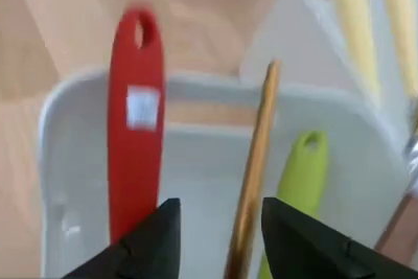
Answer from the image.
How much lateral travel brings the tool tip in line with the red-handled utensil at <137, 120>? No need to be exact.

For the red-handled utensil at <137, 120>: 3 cm to the left.

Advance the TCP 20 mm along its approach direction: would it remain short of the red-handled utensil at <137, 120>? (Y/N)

N

